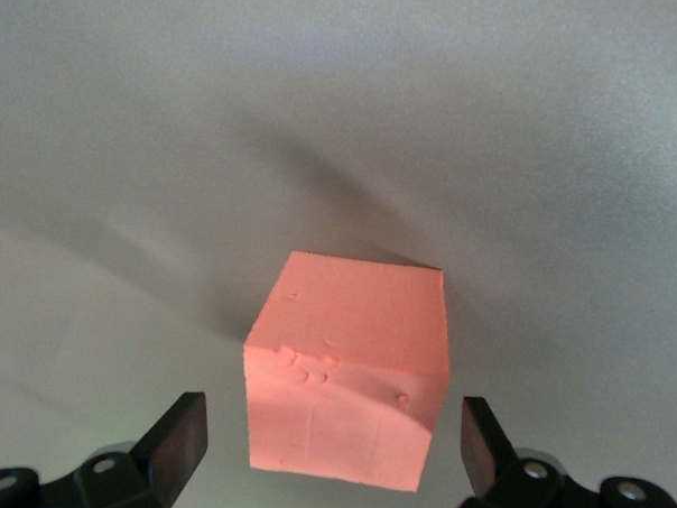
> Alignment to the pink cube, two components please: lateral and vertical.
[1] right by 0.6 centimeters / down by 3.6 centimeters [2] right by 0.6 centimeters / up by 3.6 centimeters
[2]
